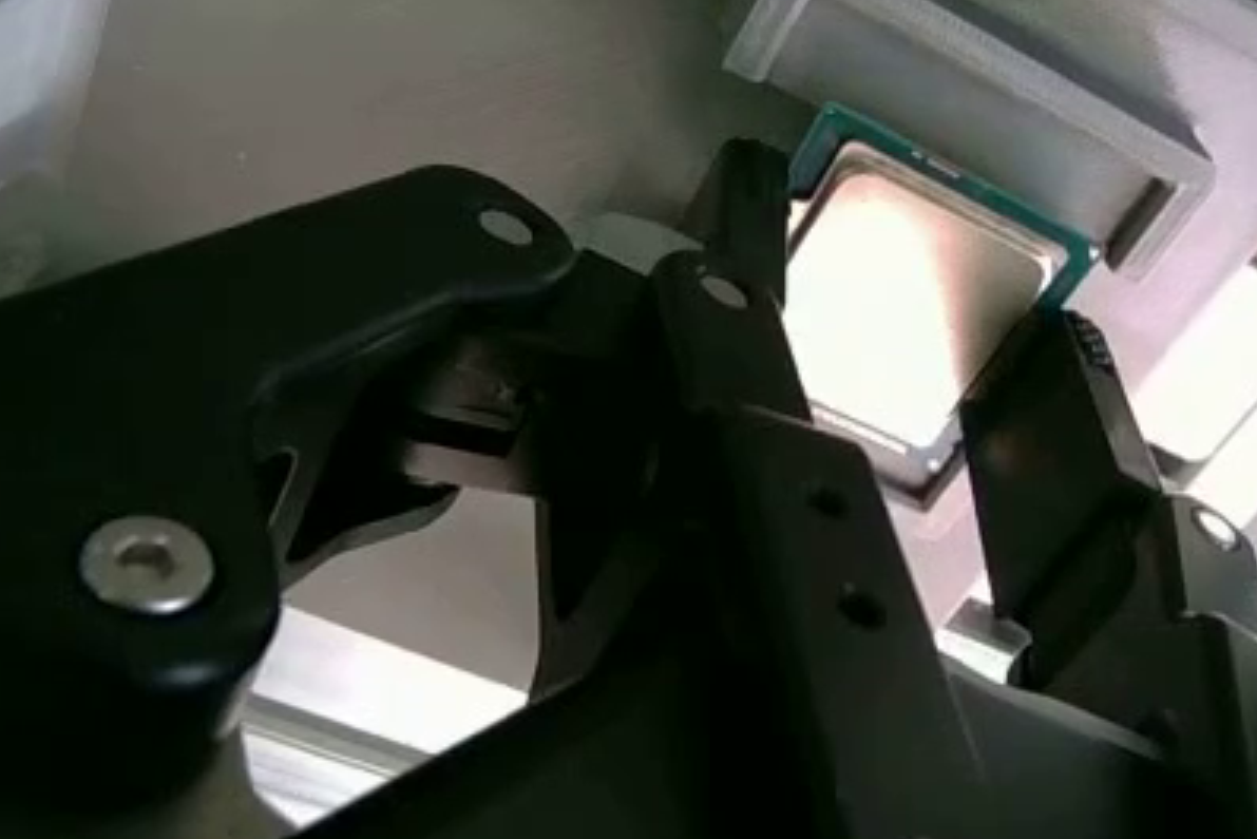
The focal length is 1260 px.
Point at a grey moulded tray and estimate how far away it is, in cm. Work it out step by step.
Pixel: (827, 23)
Edge pixels: (942, 152), (1003, 34)
Span in the image = sqrt((1003 - 942)^2 + (152 - 34)^2) = 133 px
True span ≈ 1.5 cm
Depth = focal length * true span / span in the image = 1260 * 1.5 / 133 = 14.2 cm
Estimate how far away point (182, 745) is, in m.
0.065
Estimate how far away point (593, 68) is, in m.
0.152
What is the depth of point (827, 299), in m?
0.150
